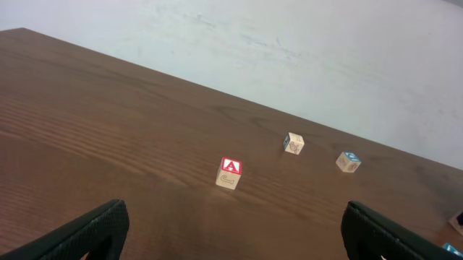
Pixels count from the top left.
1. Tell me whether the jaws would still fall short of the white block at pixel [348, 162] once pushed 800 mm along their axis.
nope
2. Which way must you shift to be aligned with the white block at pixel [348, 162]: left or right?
Looks like right.
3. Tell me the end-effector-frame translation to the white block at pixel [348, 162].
Go 227 mm to the right, 189 mm down and 318 mm forward.
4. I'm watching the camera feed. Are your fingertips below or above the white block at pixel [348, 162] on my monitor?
The fingertips appear below the white block at pixel [348, 162] in the camera image.
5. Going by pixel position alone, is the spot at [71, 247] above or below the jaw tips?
The spot at [71, 247] appears below the jaw tips in the shot.
